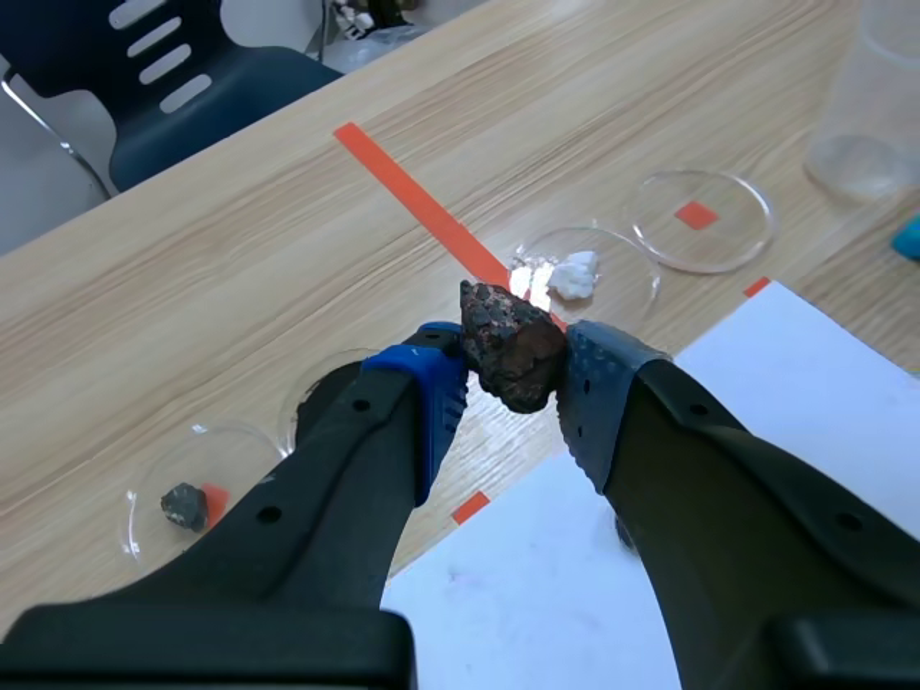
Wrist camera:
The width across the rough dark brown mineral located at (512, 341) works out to 1.1in.
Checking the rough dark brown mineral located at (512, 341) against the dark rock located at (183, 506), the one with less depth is the rough dark brown mineral.
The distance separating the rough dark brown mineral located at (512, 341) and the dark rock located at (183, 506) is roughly 9.4in.
